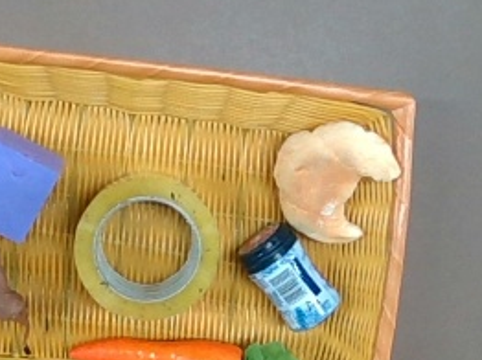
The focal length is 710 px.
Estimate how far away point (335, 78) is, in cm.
57.4
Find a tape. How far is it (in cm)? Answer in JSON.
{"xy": [92, 248], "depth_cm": 54.3}
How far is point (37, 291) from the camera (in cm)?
59.2
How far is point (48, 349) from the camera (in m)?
0.599
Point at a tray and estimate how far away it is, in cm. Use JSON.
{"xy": [120, 67], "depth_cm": 50.5}
